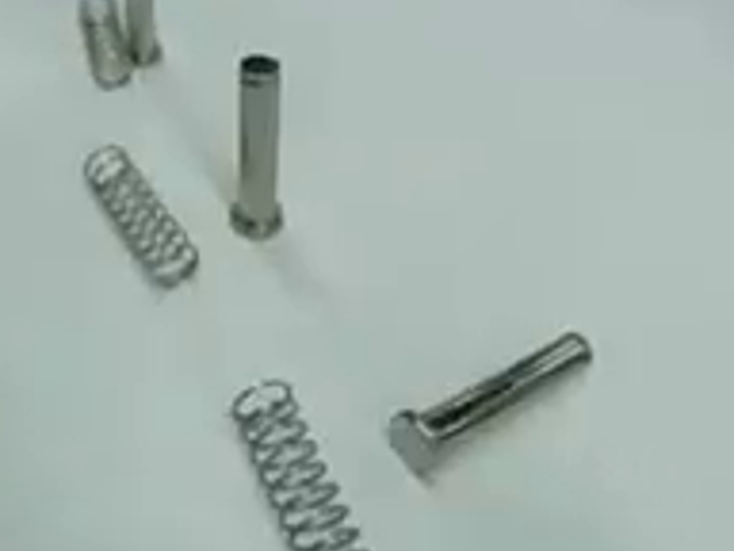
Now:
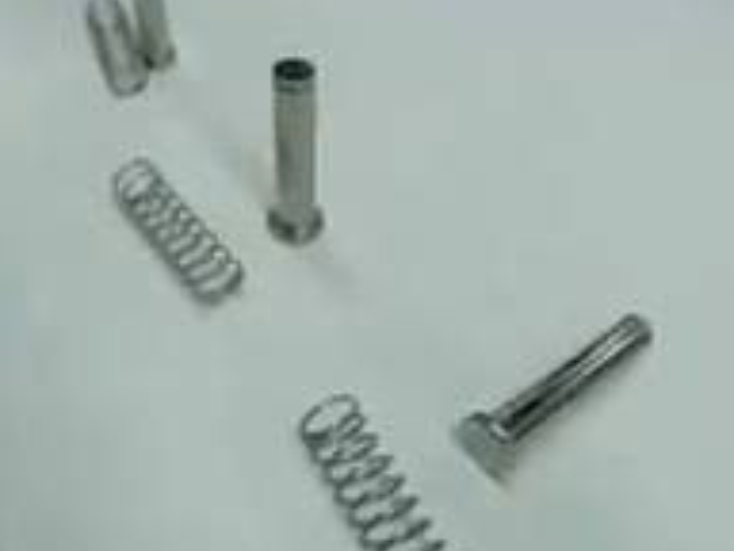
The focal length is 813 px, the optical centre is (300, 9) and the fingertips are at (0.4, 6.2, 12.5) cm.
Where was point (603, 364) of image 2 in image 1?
[539, 376]
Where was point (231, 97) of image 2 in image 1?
[209, 95]
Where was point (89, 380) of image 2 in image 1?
[44, 351]
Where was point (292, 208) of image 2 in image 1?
[252, 203]
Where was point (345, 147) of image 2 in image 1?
[317, 155]
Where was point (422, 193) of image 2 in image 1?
[383, 201]
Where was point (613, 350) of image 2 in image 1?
[551, 364]
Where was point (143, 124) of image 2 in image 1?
[124, 117]
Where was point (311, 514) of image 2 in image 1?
[238, 497]
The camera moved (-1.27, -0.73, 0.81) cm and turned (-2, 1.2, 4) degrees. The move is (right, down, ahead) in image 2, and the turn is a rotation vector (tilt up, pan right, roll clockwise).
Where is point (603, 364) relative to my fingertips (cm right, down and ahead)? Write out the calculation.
Match in image 1: (539, 376)
Lens distortion: too large to triangulate
Depth ~ 18.4 cm
Right of the camera ~ 7.8 cm
Down from the camera ~ 9.1 cm
Offset = (right, down, depth) - fingertips = (7.8, 9.1, 18.4) - (0.4, 6.2, 12.5) = (7.4, 2.9, 5.9) cm
Between the fingers? no
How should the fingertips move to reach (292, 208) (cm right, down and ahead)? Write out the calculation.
Match in image 1: (252, 203)
Lens distortion: small
Corrected for the turn = (252, 203) rotated by (2, -1.2, -4) degrees = (248, 177)
Shift in x = 248 - 292 = -44 px
Pixels from centre = 248 - 300 = -52 px
Depth = (focal length * move right - pixels from centre * move ahead) / shift = (813 * (-1.27) - (-52) * 0.81) / (-44) = (-1032.51 - (-42.12)) / (-44) = -990.39 / (-44) = 22.5 cm
Right of the camera = (x - centre x) * depth / focal length = (292 - 300) * 22.5 / 813 = -0.2 cm
Down from the camera = (y - centre y) * depth / focal length = (208 - 9) * 22.5 / 813 = 5.5 cm
Offset = (right, down, depth) - fingertips = (-0.2, 5.5, 22.5) - (0.4, 6.2, 12.5) = (-0.6, -0.7, 10.0) cm
Between the fingers? no
